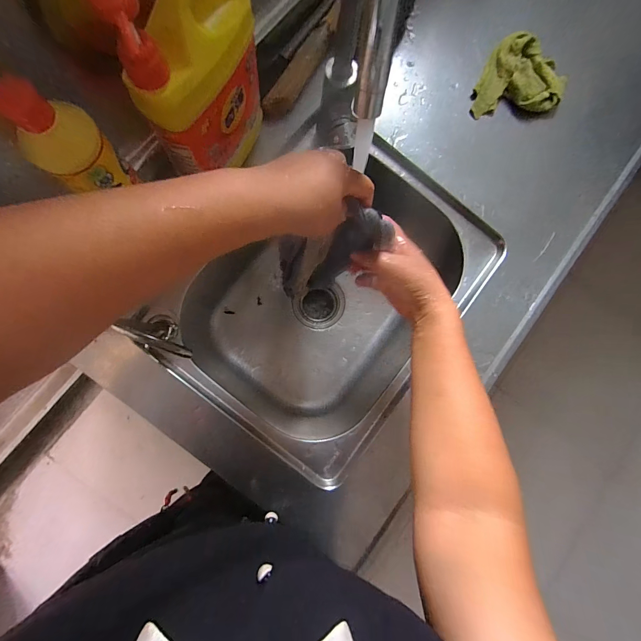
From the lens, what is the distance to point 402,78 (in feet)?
1.709

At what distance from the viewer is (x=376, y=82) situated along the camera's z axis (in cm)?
22.7

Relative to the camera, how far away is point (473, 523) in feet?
0.846

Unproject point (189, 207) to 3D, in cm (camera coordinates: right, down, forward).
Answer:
(-7.2, -6.3, 17.8)

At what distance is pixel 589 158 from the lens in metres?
0.556

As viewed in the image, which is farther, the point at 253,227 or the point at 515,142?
the point at 515,142

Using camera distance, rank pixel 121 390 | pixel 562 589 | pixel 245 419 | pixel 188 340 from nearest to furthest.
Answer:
pixel 245 419, pixel 188 340, pixel 121 390, pixel 562 589

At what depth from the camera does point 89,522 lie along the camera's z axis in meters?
1.118

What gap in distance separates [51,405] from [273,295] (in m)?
0.972

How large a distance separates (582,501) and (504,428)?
414 mm

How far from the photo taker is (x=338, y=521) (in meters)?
0.452

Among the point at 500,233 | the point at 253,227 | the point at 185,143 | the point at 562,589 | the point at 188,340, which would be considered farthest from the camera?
the point at 562,589

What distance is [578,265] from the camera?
1.821m

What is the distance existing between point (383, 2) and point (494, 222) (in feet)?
1.336

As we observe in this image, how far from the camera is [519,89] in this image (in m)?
0.521

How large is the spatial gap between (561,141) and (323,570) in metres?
0.720

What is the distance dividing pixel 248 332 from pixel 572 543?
6.190 feet

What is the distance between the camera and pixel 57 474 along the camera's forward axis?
1.098 metres

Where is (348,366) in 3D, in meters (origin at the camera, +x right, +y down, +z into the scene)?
(0.057, 0.093, 0.653)

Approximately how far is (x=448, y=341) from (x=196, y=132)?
339 mm

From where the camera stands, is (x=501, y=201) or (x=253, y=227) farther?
(x=501, y=201)

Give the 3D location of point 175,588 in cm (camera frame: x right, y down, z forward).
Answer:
(-9.3, 17.1, 20.6)

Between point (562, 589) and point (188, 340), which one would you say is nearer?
point (188, 340)
